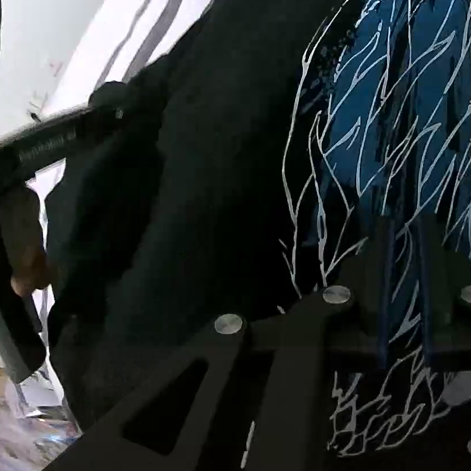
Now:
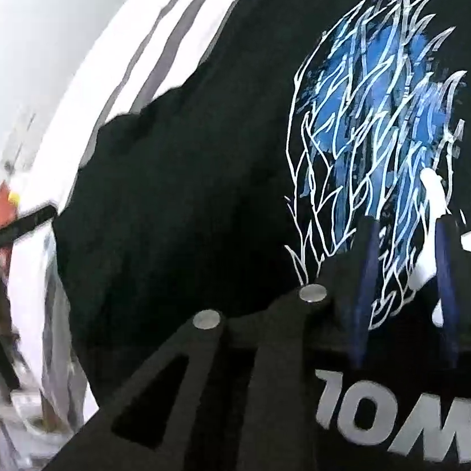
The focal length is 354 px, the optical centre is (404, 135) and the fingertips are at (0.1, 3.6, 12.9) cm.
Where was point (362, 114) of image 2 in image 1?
[402, 125]
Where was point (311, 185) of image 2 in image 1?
[320, 232]
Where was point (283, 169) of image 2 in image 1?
[278, 200]
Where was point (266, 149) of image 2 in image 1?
[258, 162]
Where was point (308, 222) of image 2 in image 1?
[312, 285]
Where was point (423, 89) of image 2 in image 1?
out of view
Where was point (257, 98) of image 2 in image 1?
[253, 82]
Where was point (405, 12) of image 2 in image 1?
out of view
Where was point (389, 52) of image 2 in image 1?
[448, 25]
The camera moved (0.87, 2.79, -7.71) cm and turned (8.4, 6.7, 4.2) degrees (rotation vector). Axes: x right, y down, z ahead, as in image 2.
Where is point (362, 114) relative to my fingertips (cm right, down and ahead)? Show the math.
In image 1: (402, 125)
Lens distortion: small
Corrected for the turn = (402, 125) rotated by (-8.4, -6.7, -4.2) degrees = (361, 179)
Shift in y = 179 - 114 = 65 px
Pixels from centre = 179 - 135 = 44 px
Depth = (focal length * move down - pixels from centre * move ahead) / shift = (354 * 2.79 - 44 * (-7.71)) / 65 = (987.66 - (-339.24)) / 65 = 1326.9 / 65 = 20.4 cm
Right of the camera = (x - centre x) * depth / focal length = (362 - 404) * 20.4 / 354 = -2.4 cm
Down from the camera = (y - centre y) * depth / focal length = (114 - 135) * 20.4 / 354 = -1.2 cm
From the fingertips = (right, down, depth) - fingertips = (-2.4, -1.2, 20.4) - (0.1, 3.6, 12.9) = (-2.5, -4.8, 7.5) cm
Would closing now pinch that exact spot? no
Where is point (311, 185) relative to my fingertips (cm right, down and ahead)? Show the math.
In image 1: (320, 232)
Lens distortion: small
Corrected for the turn = (320, 232) rotated by (-8.4, -6.7, -4.2) degrees = (279, 303)
Shift in y = 303 - 185 = 118 px
Pixels from centre = 303 - 135 = 168 px
Depth = (focal length * move down - pixels from centre * move ahead) / shift = (354 * 2.79 - 168 * (-7.71)) / 118 = (987.66 - (-1295.28)) / 118 = 2282.94 / 118 = 19.3 cm
Right of the camera = (x - centre x) * depth / focal length = (311 - 404) * 19.3 / 354 = -5.1 cm
Down from the camera = (y - centre y) * depth / focal length = (185 - 135) * 19.3 / 354 = 2.7 cm
From the fingertips = (right, down, depth) - fingertips = (-5.1, 2.7, 19.3) - (0.1, 3.6, 12.9) = (-5.2, -0.9, 6.4) cm
Would closing now pinch that exact spot? no
